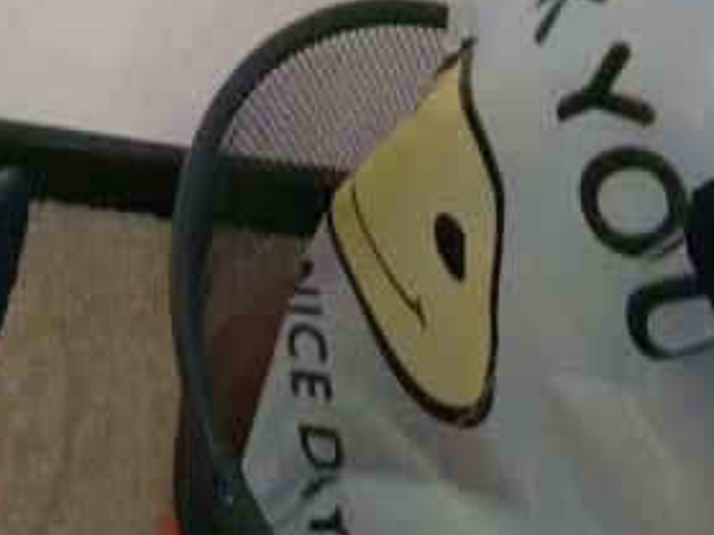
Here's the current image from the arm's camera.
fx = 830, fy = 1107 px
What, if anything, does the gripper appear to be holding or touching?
The dark shape at the right edge, which may be part of the gripper, appears to be touching a white plastic bag with printed lettering.
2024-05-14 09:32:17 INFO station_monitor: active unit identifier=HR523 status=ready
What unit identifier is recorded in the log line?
HR523
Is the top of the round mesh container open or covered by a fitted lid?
The top of the mesh container is open, with no fitted lid.
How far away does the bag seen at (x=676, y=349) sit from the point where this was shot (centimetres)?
20.1 cm
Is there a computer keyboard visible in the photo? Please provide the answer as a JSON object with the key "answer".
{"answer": "no"}
